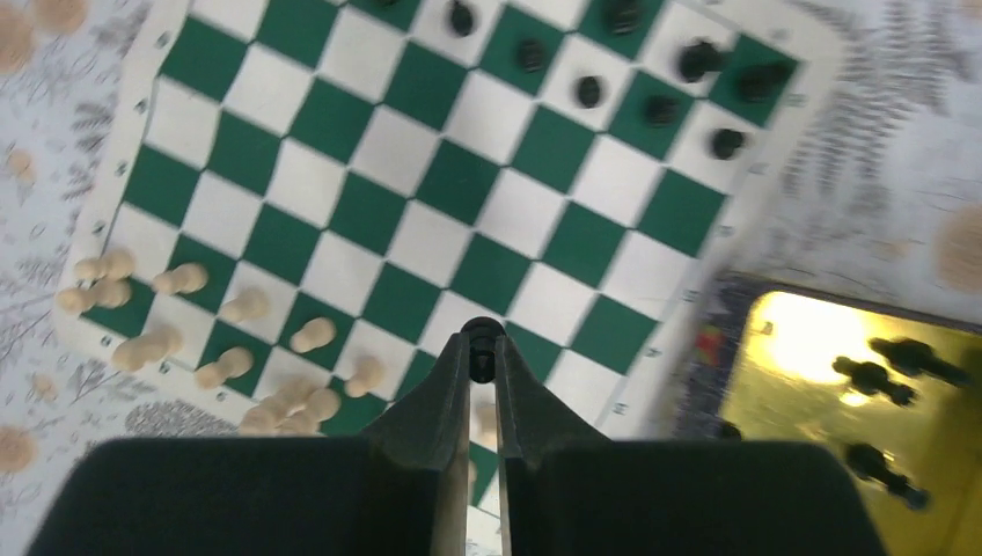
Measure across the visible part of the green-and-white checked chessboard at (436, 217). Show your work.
True size ≈ 37.0 cm
Edge pixels: (81, 217), (753, 217)
Size in the image = 753 - 81 = 672 px
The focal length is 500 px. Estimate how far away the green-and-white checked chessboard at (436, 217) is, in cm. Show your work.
Distance = focal length × true size / size in the image = 500 × 37.0 / 672 = 27.5 cm
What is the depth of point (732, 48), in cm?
24.7
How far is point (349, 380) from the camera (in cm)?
28.2
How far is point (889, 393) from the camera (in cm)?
25.4
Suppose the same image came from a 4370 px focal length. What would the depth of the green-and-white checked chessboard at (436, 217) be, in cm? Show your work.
Distance = focal length × true size / size in the image = 4370 × 37.0 / 672 = 240.6 cm
